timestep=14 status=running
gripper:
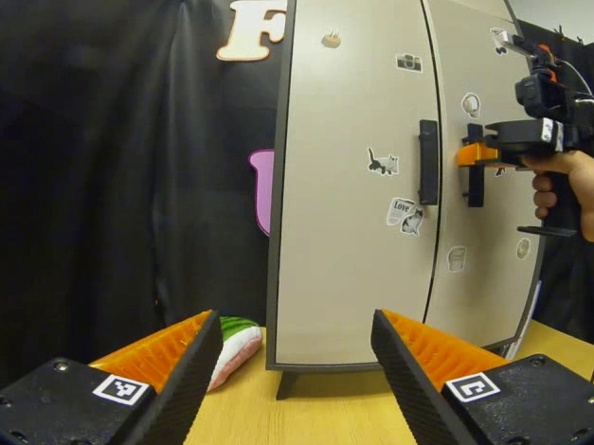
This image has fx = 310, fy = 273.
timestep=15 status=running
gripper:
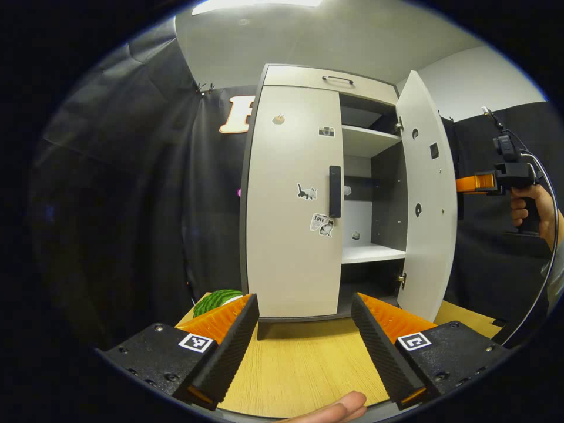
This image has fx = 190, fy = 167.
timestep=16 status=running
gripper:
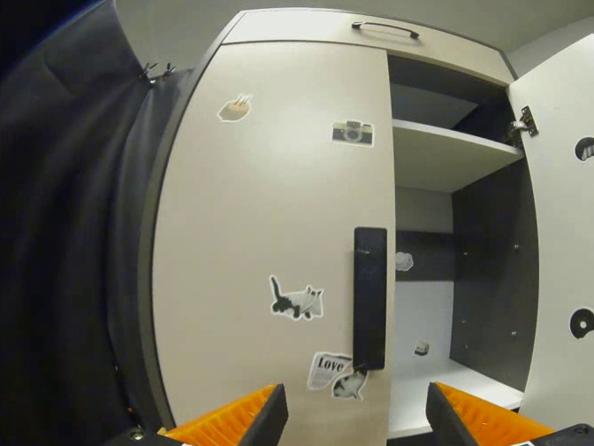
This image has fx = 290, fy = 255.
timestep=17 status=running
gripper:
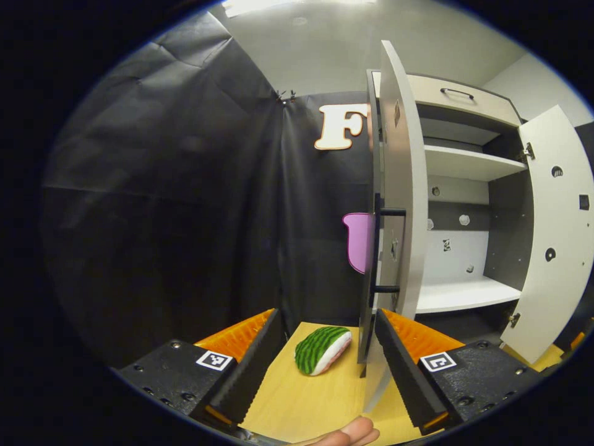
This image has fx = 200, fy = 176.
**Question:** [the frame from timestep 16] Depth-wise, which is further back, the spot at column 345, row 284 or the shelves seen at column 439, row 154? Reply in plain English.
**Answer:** Checking the spot at column 345, row 284 against the shelves seen at column 439, row 154, the farther from the camera turns out to be the shelves seen at column 439, row 154.

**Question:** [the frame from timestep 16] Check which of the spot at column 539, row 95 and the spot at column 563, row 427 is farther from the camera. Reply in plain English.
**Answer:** Looking at the spot at column 539, row 95 and the spot at column 563, row 427, the one further back is the spot at column 539, row 95.

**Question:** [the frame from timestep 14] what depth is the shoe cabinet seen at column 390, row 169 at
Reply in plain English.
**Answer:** The shoe cabinet seen at column 390, row 169 appears at a camera distance of 0.442 metres.

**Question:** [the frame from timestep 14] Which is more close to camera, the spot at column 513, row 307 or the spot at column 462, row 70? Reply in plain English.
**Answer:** Weighing the spot at column 513, row 307 against the spot at column 462, row 70 for camera distance, the nearer is the spot at column 462, row 70.

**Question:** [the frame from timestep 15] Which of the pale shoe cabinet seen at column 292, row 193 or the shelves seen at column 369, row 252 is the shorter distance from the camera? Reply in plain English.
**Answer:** Weighing the pale shoe cabinet seen at column 292, row 193 against the shelves seen at column 369, row 252 for camera distance, the nearer is the pale shoe cabinet.

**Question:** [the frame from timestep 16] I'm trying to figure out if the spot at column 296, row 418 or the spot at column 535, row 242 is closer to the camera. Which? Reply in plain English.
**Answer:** Between the spot at column 296, row 418 and the spot at column 535, row 242, the one closer to the camera is the spot at column 296, row 418.

